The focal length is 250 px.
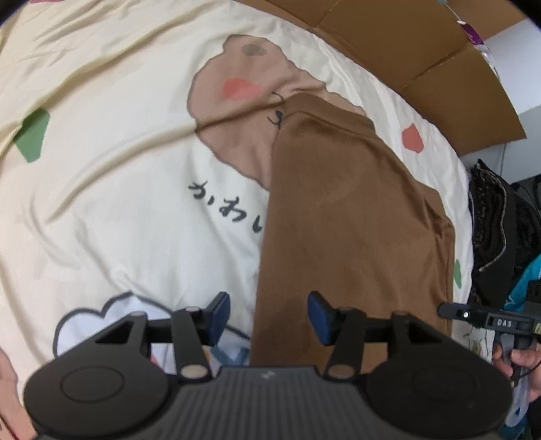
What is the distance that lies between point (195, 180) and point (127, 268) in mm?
77

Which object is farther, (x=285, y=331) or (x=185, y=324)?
(x=285, y=331)

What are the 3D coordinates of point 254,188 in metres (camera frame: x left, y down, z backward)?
(0.011, -0.036, -0.187)

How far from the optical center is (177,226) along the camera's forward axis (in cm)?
15.7

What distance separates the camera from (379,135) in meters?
0.282

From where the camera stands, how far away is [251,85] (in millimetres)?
206

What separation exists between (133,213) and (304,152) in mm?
140

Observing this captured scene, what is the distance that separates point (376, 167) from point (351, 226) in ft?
0.250

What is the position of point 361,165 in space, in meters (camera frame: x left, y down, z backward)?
(-0.089, -0.067, -0.219)

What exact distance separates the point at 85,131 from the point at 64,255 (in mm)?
92

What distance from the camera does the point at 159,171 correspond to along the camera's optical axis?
0.520ft

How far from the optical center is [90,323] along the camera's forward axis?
0.120 metres

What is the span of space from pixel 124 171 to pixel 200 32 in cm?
18.2

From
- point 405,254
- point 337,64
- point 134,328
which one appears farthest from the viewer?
point 337,64

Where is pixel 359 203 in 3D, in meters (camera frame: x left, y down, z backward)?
(-0.081, -0.029, -0.211)

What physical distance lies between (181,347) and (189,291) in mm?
87

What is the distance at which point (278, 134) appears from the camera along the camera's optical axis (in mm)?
195

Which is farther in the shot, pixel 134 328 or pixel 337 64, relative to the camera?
pixel 337 64

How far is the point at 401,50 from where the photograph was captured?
0.287 meters

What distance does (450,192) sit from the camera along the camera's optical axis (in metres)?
0.347

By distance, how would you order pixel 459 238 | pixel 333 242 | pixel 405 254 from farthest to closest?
pixel 459 238, pixel 405 254, pixel 333 242

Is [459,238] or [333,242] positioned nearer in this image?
[333,242]

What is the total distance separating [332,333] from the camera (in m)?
0.098
